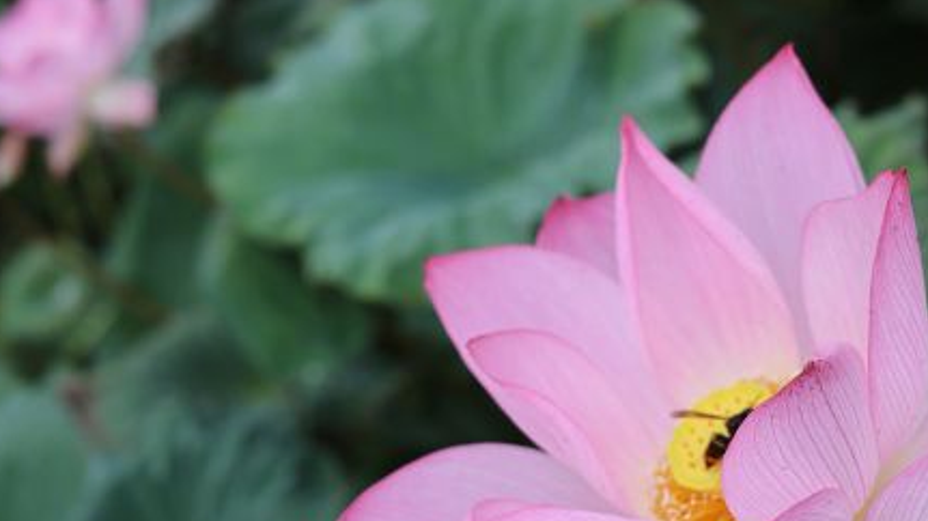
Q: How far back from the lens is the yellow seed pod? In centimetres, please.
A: Approximately 57.6 cm
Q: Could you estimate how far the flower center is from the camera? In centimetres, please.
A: Approximately 56.7 cm
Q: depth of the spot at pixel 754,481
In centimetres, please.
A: Approximately 50.5 cm
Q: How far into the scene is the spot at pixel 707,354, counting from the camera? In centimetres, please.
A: Approximately 58.0 cm
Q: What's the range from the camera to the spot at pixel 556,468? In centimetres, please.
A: Approximately 56.5 cm
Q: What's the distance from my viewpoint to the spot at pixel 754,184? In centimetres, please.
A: Approximately 57.2 cm
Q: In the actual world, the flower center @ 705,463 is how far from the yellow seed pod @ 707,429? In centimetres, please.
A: Approximately 1.2 cm
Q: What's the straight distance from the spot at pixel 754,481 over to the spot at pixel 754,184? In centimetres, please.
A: Approximately 9.6 cm
